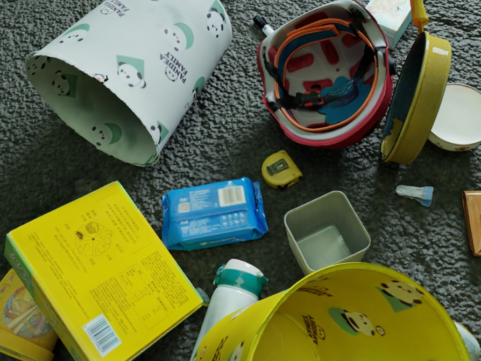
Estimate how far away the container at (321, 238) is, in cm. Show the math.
Opposite edges: (291, 251), (360, 219)
Real span ≈ 10.4 cm
Span in pixels = √((360 − 291)² + (251 − 219)²) = 76 px
Focal length ≈ 490 px
Depth = focal length × real span ÷ span in pixels = 490 × 10.4 ÷ 76 = 67.1 cm
